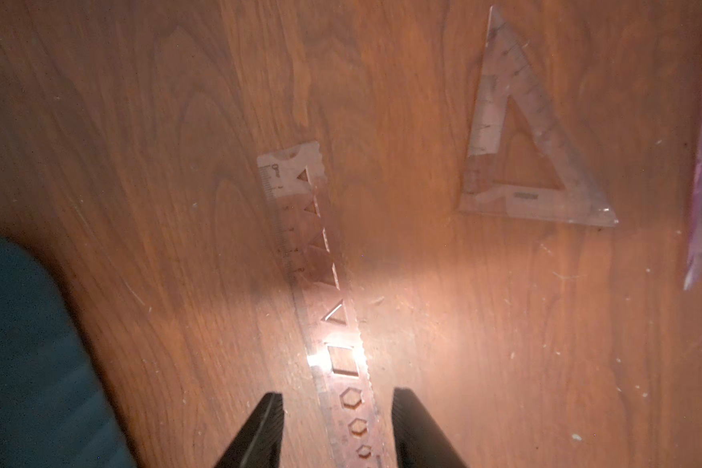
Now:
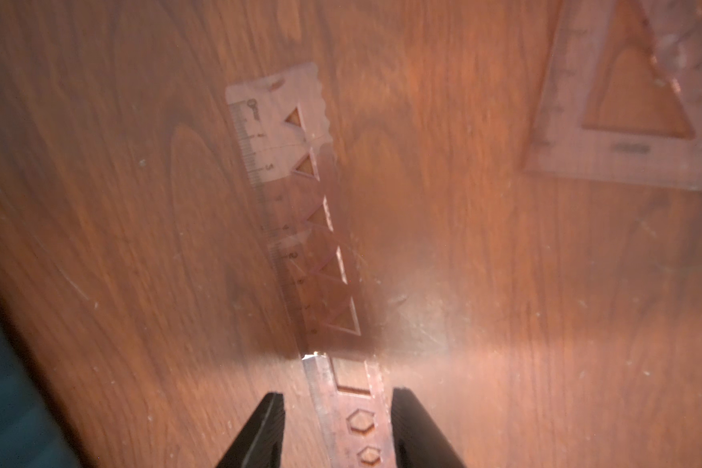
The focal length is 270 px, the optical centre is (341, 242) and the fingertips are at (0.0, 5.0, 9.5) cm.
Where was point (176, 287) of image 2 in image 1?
[213, 295]
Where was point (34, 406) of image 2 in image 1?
[95, 392]
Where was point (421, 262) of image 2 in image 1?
[392, 274]
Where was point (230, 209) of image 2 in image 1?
[256, 237]
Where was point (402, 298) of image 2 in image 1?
[379, 300]
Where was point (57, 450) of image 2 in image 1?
[109, 431]
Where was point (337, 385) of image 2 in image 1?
[332, 368]
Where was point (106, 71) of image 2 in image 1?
[174, 144]
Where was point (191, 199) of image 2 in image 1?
[228, 230]
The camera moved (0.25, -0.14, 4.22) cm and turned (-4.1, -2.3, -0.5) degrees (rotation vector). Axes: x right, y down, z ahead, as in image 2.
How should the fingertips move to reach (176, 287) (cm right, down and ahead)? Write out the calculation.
Match in image 1: (213, 295)
Lens distortion: small
With the camera's turn undone = (213, 295) rotated by (4.1, 2.3, 0.5) degrees = (227, 273)
Parallax in x = 227 - 176 = 51 px
Pixels from centre = 227 - 341 = -114 px
Depth = (focal length * move right - pixels from centre * move ahead) / parallax = (270 * 0.25 - (-114) * 4.22) / 51 = (67.5 - (-481.08)) / 51 = 548.58 / 51 = 10.8 cm
Right of the camera = (x - centre x) * depth / focal length = (176 - 341) * 10.8 / 270 = -6.6 cm
Down from the camera = (y - centre y) * depth / focal length = (287 - 242) * 10.8 / 270 = 1.8 cm
From the fingertips = (right, down, depth) - fingertips = (-6.6, 1.8, 10.8) - (0.0, 5.0, 9.5) = (-6.6, -3.2, 1.3) cm
Between the fingers? no
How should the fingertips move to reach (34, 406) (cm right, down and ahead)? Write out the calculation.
Match in image 1: (95, 392)
Lens distortion: small
With the camera's turn undone = (95, 392) rotated by (4.1, 2.3, 0.5) degrees = (121, 361)
Parallax in x = 121 - 34 = 87 px
Pixels from centre = 121 - 341 = -220 px
Depth = (focal length * move right - pixels from centre * move ahead) / parallax = (270 * 0.25 - (-220) * 4.22) / 87 = (67.5 - (-928.4)) / 87 = 995.9 / 87 = 11.4 cm
Right of the camera: about -13.1 cm
Down from the camera: about 6.5 cm
From the fingertips = (right, down, depth) - fingertips = (-13.1, 6.5, 11.4) - (0.0, 5.0, 9.5) = (-13.1, 1.5, 1.9) cm
Between the fingers? no
